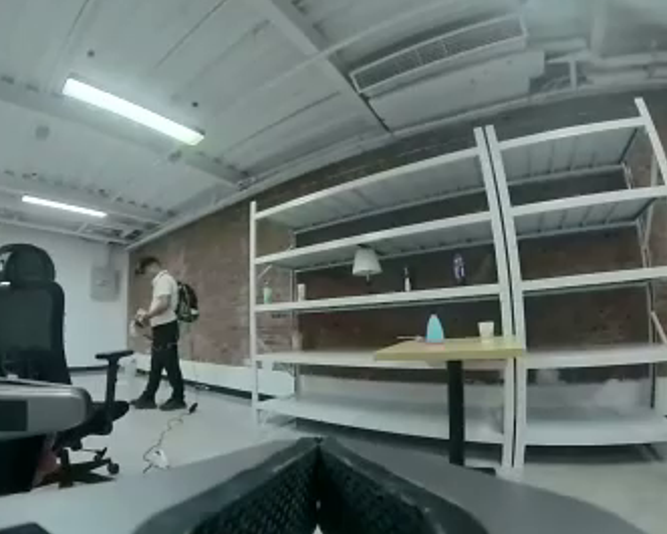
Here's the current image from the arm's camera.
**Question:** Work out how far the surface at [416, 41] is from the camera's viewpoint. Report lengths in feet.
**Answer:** roughly 6.6 feet

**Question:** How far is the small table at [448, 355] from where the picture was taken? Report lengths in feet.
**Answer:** roughly 3.6 feet

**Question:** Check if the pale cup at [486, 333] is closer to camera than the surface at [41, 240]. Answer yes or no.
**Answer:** yes

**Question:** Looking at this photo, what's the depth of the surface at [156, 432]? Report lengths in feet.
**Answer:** roughly 6.6 feet

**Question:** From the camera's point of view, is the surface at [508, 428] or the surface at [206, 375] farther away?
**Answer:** the surface at [206, 375]

